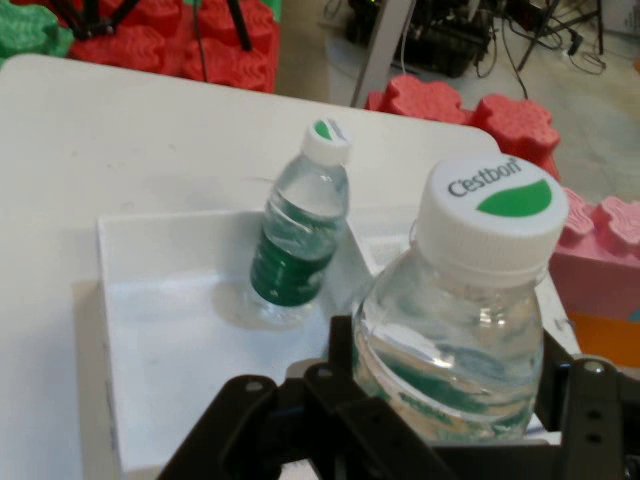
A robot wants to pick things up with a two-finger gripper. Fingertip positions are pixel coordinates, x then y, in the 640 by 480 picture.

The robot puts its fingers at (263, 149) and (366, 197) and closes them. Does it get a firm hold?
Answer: Yes

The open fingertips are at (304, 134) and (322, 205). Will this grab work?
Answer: Yes

